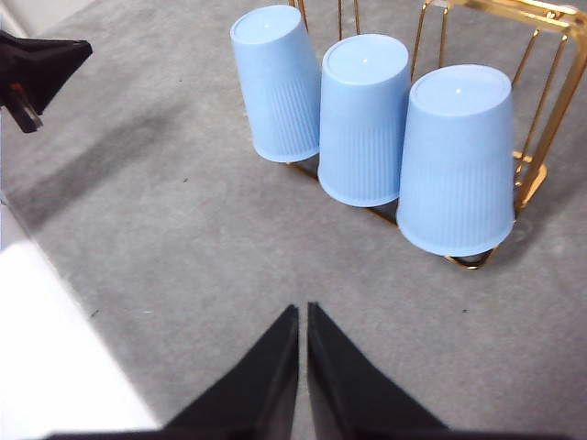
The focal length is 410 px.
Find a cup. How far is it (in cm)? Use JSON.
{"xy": [455, 210], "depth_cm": 26.8}
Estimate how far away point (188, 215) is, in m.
0.418
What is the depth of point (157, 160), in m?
0.473
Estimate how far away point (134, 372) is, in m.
0.335
